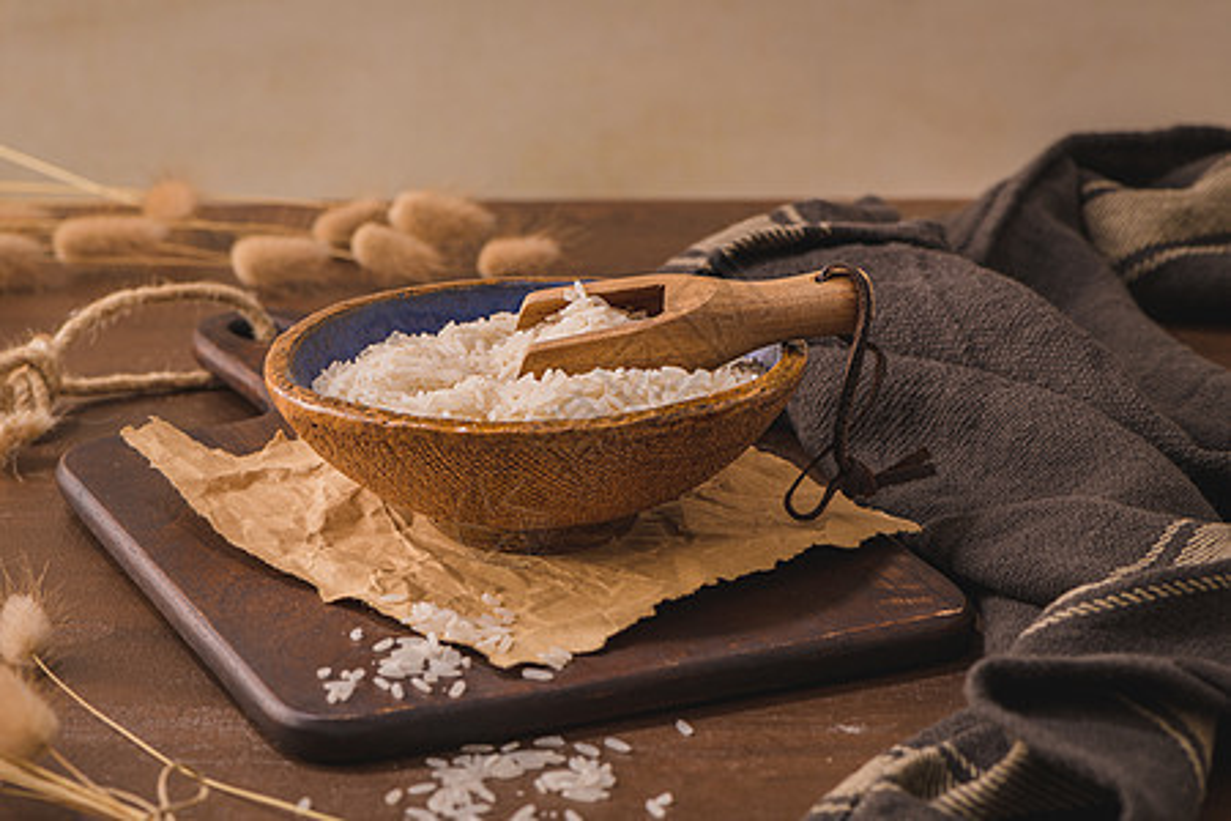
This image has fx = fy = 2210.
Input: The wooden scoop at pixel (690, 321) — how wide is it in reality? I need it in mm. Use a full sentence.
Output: The wooden scoop at pixel (690, 321) has a width of 27 millimeters.
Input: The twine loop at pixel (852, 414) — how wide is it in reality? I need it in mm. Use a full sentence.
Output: The twine loop at pixel (852, 414) has a width of 30 millimeters.
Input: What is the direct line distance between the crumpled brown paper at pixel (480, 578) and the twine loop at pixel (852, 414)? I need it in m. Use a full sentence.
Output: The crumpled brown paper at pixel (480, 578) and the twine loop at pixel (852, 414) sit about 0.146 meters from each other.
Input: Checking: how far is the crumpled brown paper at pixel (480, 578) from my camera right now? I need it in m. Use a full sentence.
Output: The camera sees the crumpled brown paper at pixel (480, 578) at a depth of 0.615 meters.
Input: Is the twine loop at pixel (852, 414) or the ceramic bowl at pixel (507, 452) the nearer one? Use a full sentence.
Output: Between the ceramic bowl at pixel (507, 452) and the twine loop at pixel (852, 414), the nearer to the camera turns out to be the ceramic bowl.
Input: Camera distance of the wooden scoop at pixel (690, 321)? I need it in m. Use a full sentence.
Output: The wooden scoop at pixel (690, 321) sits 0.622 meters from the camera.
